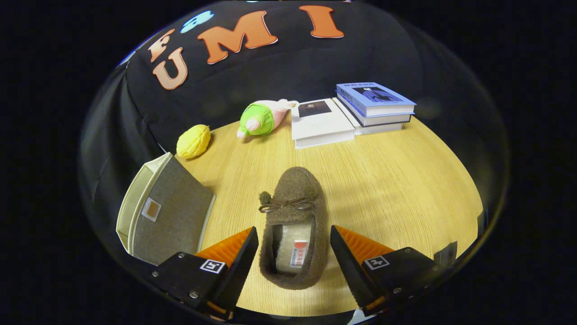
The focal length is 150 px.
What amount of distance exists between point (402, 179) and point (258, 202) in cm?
29.8

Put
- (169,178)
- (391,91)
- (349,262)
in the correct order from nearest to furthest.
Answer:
(349,262)
(169,178)
(391,91)

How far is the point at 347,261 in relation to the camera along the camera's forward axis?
0.081 m

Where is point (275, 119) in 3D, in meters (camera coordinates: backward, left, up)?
(-0.435, 0.054, 0.174)

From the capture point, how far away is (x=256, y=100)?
645 millimetres

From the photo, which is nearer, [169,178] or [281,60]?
[169,178]

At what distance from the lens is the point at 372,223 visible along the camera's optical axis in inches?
7.75

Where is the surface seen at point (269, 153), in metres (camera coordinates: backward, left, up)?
(-0.400, 0.064, 0.048)

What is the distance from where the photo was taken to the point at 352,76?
0.525m

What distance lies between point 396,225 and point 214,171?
0.483 m

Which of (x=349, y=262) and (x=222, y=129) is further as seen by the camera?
(x=222, y=129)

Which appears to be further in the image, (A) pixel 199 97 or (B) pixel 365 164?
(A) pixel 199 97

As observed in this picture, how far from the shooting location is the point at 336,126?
1.164 feet

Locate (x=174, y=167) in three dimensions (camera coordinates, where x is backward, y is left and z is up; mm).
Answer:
(-230, 240, 2)

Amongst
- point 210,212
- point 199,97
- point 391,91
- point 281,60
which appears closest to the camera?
point 210,212

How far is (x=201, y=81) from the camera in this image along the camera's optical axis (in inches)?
20.63

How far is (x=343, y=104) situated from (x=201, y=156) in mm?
589

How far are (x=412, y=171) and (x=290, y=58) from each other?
2.175ft

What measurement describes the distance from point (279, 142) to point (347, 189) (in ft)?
0.830

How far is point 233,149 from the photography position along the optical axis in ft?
1.557

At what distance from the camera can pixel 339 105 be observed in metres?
0.449

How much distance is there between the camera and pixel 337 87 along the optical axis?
0.453 m

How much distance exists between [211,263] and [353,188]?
25.4 cm
